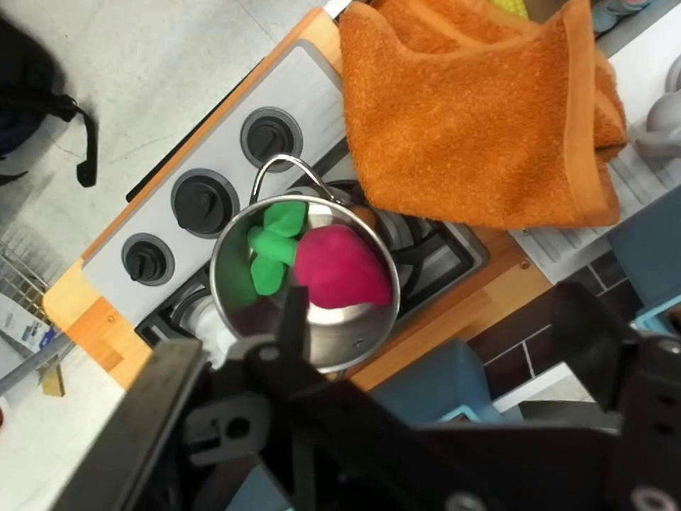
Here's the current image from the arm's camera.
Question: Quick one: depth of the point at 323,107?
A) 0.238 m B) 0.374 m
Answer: B) 0.374 m

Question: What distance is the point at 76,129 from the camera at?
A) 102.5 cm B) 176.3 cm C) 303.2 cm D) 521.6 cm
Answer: A) 102.5 cm

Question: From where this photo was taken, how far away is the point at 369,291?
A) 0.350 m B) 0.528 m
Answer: A) 0.350 m

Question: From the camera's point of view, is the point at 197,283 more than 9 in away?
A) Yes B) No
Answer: A) Yes

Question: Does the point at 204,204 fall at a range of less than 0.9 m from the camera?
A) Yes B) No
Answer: A) Yes

